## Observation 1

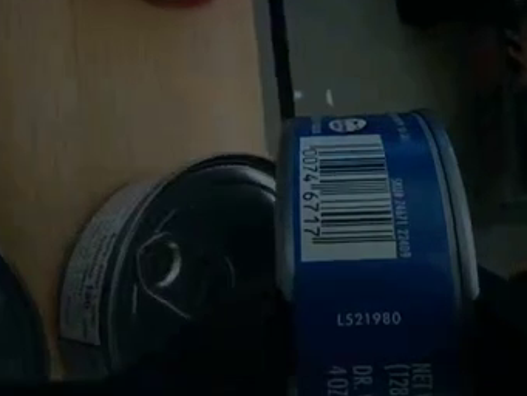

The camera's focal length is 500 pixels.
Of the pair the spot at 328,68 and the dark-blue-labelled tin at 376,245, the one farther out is the spot at 328,68.
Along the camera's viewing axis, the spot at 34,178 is 14.0 cm out.
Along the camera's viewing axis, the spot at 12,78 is 13.8 cm out.
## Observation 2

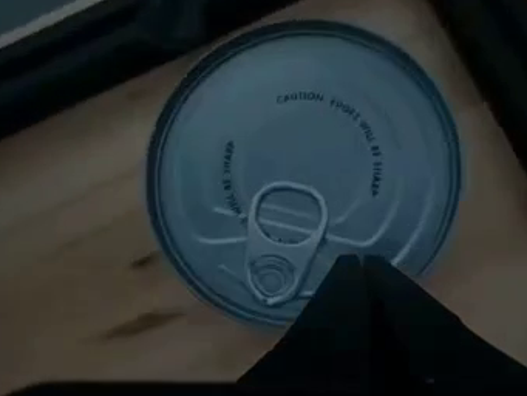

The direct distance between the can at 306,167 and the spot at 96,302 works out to 9.9 cm.
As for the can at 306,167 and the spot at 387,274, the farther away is the can at 306,167.
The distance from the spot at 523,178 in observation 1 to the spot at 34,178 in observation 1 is 305.1 cm.
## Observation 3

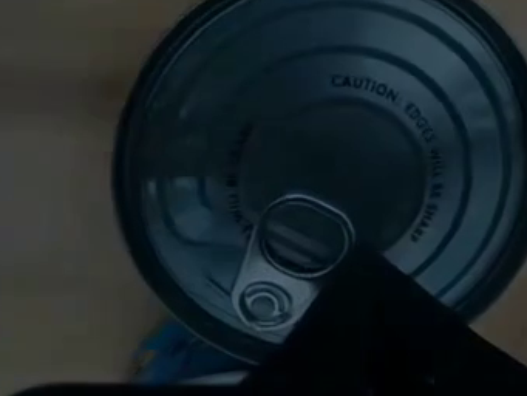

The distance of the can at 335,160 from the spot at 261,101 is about 2.0 cm.
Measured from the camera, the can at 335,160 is 11.0 cm away.
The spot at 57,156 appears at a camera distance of 13.2 cm.
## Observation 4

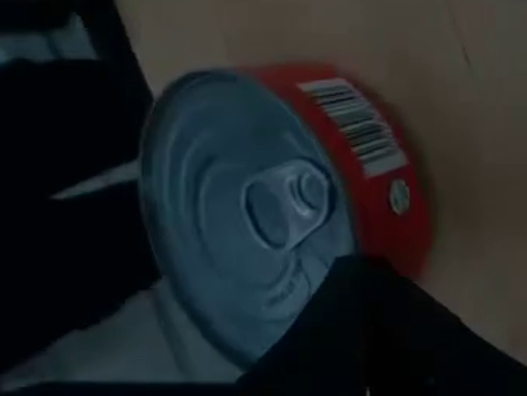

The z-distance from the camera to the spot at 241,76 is 12.3 cm.
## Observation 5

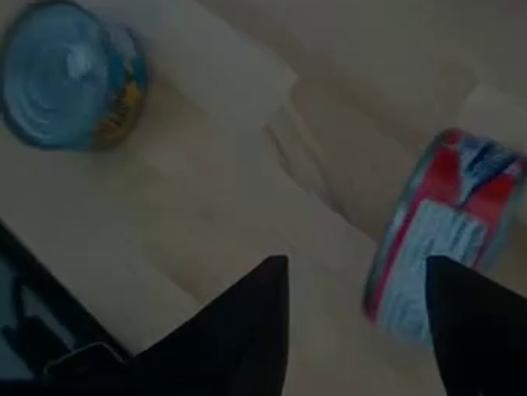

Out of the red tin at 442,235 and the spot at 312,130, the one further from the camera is the spot at 312,130.
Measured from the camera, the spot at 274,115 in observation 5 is 27.0 cm away.
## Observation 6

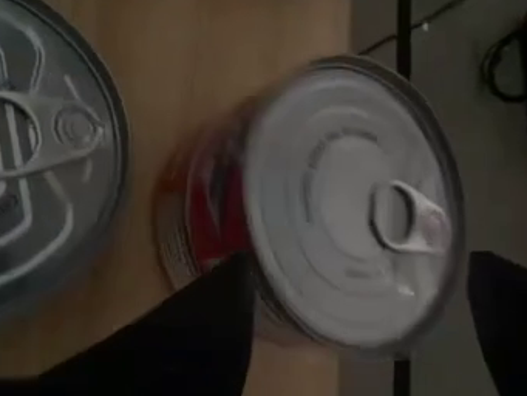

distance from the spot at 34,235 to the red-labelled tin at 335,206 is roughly 7.3 cm
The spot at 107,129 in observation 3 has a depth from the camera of 12.9 cm.
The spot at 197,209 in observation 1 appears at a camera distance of 13.7 cm.
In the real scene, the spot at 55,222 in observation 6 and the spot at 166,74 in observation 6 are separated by 7.3 cm, point to point.
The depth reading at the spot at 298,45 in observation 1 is 175.0 cm.
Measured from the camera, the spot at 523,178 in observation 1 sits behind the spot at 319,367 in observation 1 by 267.7 cm.
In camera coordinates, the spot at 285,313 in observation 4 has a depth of 13.8 cm.
